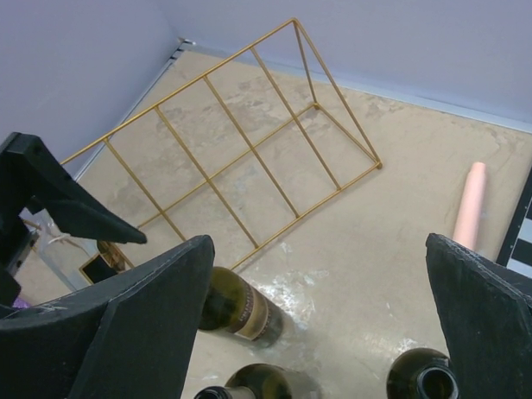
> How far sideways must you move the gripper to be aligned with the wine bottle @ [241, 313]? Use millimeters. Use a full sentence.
Seen from the wrist camera, the wine bottle @ [241, 313] is offset from the fingertips by 87 mm left.
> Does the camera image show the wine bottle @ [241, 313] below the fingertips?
Yes.
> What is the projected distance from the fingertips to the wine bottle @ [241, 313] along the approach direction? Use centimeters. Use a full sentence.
Moving straight along its axis, the tool tip reaches the level of the wine bottle @ [241, 313] after 11.3 cm.
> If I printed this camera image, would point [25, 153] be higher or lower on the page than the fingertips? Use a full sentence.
In the camera image, point [25, 153] appears higher than the fingertips.
